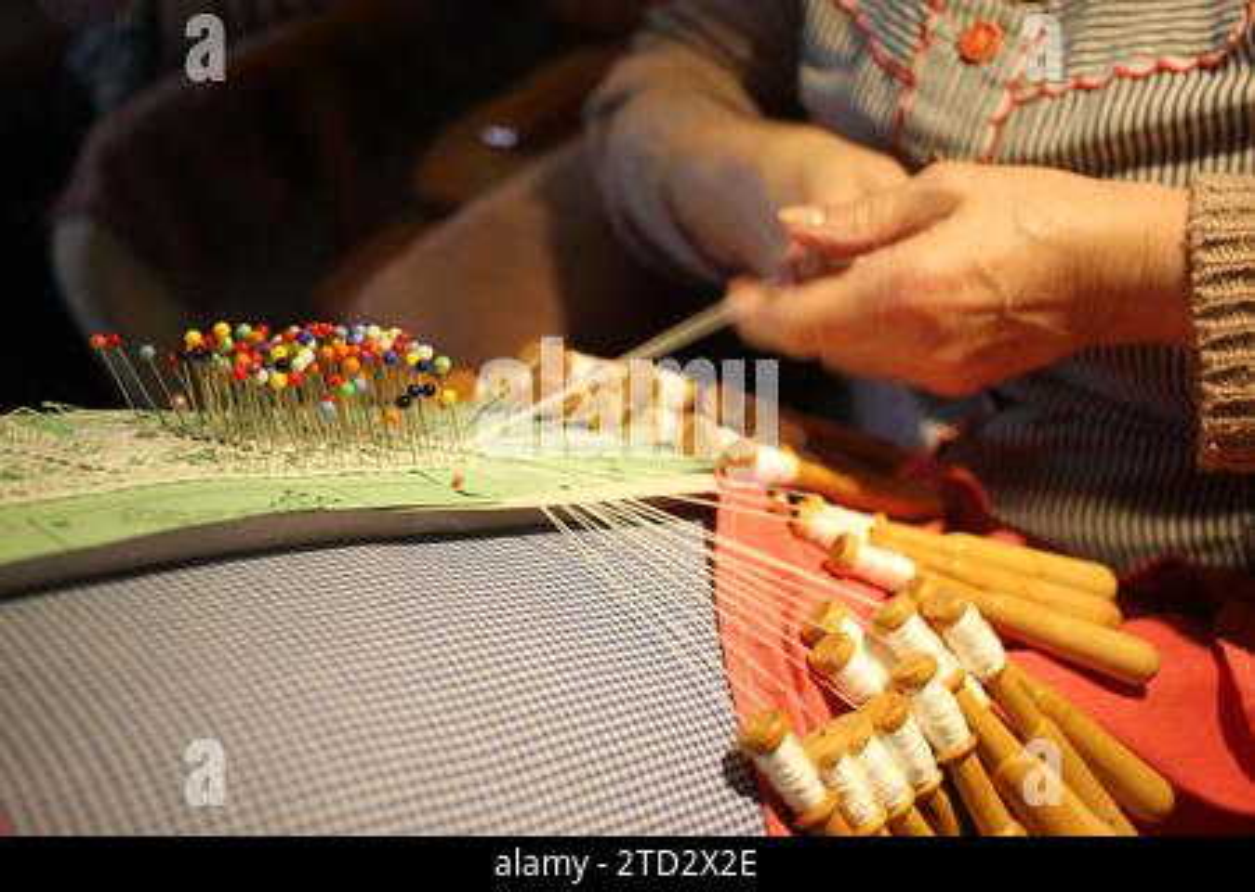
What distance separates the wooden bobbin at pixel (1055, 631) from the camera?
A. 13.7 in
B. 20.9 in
B
